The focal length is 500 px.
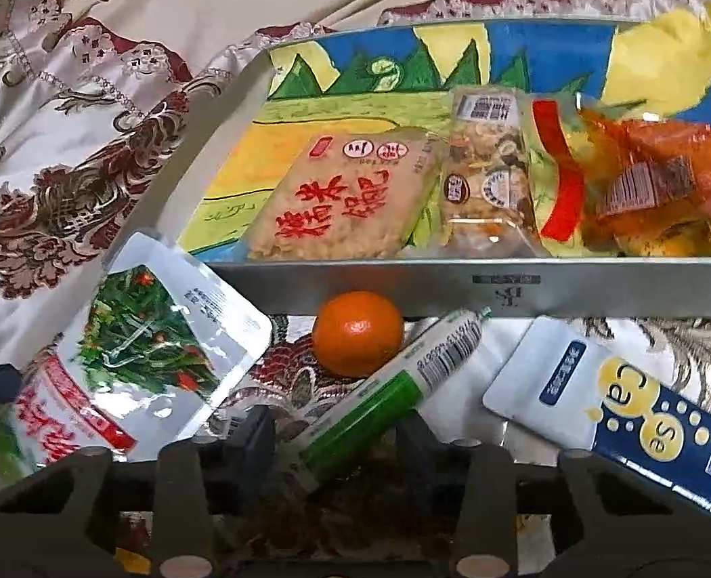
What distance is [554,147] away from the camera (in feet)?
0.66

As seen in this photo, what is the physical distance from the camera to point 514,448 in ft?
0.50

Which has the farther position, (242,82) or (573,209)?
(242,82)

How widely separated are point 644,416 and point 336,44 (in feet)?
1.11

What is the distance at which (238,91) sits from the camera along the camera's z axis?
0.34 meters

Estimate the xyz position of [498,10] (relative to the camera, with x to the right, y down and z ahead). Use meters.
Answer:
(0.122, -0.233, 0.367)

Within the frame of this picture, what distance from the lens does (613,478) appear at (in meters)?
0.08

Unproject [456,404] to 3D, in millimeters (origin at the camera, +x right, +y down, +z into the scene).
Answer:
(34, 39, 167)

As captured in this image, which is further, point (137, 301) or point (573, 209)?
point (573, 209)

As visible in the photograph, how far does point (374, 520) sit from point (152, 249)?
140 mm

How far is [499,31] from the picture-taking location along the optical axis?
0.33 metres

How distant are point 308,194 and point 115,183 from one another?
0.536 feet

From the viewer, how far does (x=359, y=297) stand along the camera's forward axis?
0.18m

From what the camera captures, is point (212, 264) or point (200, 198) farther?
point (200, 198)

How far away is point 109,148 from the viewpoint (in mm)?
300

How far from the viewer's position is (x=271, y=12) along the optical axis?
1.411 ft

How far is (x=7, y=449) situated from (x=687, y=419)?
258 millimetres
